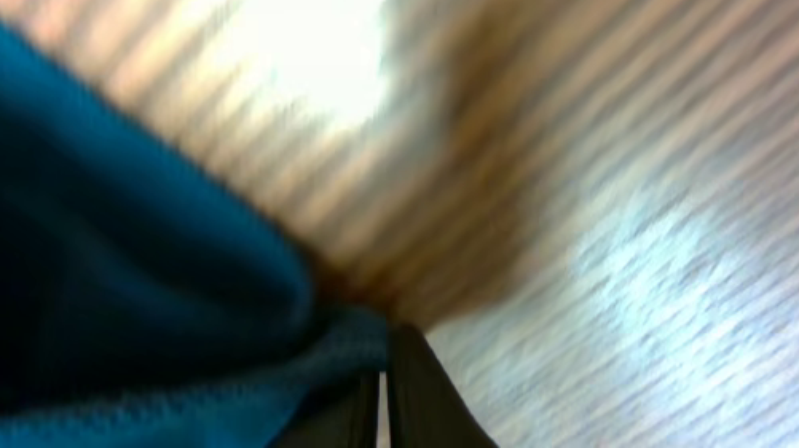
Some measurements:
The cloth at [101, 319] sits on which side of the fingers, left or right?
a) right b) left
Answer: b
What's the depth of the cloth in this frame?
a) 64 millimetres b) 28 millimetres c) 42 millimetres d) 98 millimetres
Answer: d
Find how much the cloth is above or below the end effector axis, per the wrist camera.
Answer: Up by 3 millimetres
